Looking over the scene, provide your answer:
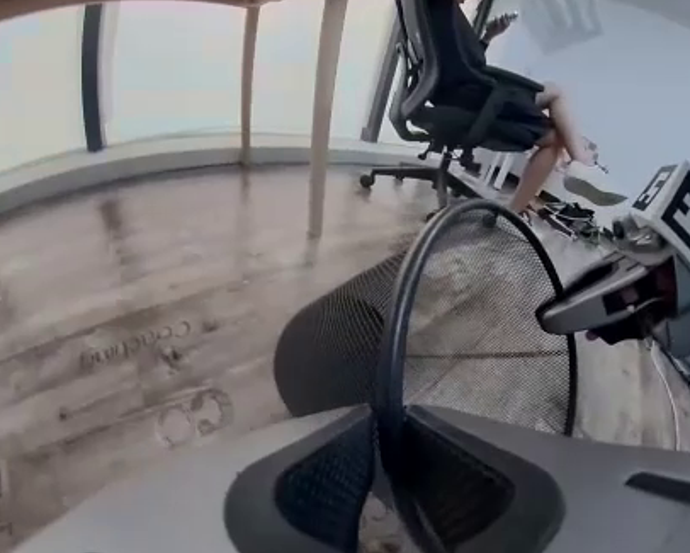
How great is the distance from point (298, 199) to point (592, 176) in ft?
3.693

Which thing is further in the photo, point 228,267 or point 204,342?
point 228,267

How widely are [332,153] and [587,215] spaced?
6.821 feet

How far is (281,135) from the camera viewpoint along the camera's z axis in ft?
4.652

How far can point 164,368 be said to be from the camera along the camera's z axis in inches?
14.15

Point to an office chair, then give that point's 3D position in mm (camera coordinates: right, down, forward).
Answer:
(417, 43), at (230, -862, 728)

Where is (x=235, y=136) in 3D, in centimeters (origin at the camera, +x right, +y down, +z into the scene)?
(-58.8, -72.0, 123.1)

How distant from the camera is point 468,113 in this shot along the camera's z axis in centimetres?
79.2

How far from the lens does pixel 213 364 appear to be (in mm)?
384

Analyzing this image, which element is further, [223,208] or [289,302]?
[223,208]

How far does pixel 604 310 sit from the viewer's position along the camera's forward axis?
0.467 feet

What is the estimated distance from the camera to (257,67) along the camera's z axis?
114.7 cm

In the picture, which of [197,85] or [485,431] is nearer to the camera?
[485,431]

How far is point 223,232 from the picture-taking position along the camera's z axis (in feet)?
2.224

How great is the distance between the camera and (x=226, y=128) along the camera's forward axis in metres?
1.284

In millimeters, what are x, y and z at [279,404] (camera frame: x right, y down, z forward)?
(-100, 185, 354)

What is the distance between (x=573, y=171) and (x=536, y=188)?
0.846ft

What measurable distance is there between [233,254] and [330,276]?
24.0 cm

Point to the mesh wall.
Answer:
[344, 330]
